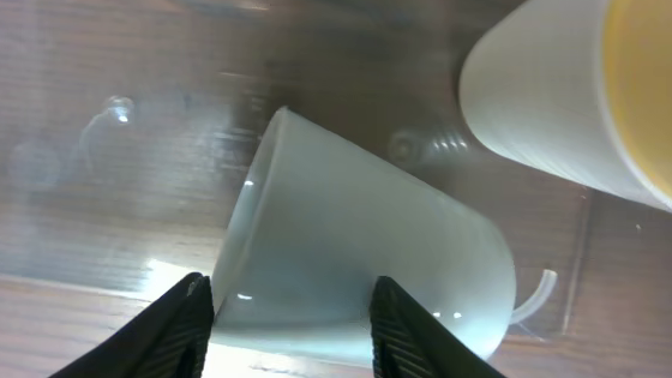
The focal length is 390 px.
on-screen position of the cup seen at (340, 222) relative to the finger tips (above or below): Above
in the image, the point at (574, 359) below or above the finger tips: Below
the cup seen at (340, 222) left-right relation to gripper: Right
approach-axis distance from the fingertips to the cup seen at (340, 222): 2.3 cm
